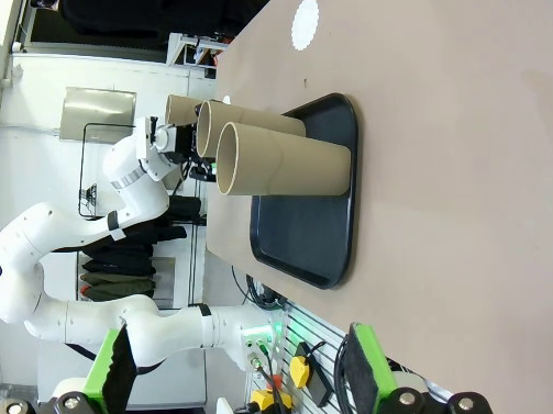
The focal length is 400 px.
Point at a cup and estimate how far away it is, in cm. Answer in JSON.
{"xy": [262, 161], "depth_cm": 43.2}
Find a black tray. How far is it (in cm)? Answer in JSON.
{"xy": [300, 233], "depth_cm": 61.4}
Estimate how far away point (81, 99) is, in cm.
398.3
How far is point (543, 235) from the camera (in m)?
0.23
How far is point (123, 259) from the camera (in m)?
3.85
